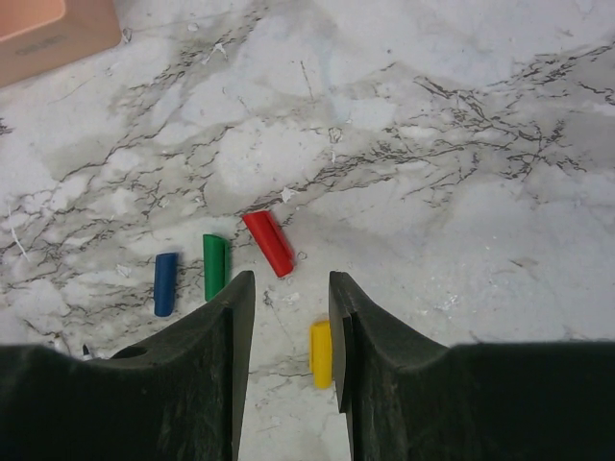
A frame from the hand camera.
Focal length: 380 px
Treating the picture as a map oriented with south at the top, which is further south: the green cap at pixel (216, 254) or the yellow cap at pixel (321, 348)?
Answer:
The green cap
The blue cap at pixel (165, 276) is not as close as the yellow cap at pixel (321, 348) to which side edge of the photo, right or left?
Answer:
Right
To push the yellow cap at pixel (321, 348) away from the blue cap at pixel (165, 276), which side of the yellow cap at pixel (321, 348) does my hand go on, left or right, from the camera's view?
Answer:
Left
